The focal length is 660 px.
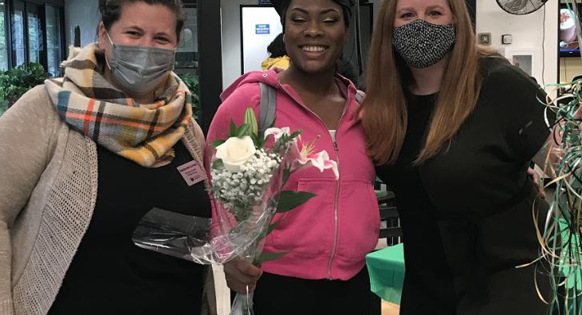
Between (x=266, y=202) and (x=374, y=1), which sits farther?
(x=374, y=1)

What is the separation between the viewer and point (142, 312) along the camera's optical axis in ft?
5.69

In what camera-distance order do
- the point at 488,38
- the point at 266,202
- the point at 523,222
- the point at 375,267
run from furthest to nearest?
1. the point at 488,38
2. the point at 375,267
3. the point at 523,222
4. the point at 266,202

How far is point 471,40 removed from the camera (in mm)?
1936

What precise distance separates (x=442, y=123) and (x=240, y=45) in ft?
21.4

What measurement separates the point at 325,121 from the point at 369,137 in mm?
152

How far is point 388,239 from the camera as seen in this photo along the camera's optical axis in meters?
4.90

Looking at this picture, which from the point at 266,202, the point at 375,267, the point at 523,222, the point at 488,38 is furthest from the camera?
the point at 488,38

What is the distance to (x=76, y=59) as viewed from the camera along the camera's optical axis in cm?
175

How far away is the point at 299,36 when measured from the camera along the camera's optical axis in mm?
2065

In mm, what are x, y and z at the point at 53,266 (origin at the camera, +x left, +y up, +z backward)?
(582, -268, -1628)

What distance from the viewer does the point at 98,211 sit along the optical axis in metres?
1.66

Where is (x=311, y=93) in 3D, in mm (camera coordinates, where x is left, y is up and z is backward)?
(-66, 206, -2127)

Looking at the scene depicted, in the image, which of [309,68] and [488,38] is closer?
[309,68]

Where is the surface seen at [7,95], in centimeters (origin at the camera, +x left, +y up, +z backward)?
(287, 63, -672)

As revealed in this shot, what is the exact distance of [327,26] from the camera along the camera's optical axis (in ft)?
6.80

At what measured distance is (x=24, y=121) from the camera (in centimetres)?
159

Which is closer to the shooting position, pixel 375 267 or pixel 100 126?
pixel 100 126

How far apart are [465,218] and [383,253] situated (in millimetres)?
986

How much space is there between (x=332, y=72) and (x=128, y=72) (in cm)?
71

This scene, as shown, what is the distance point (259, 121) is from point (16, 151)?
69cm

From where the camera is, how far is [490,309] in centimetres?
184

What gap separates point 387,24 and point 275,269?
0.82 meters
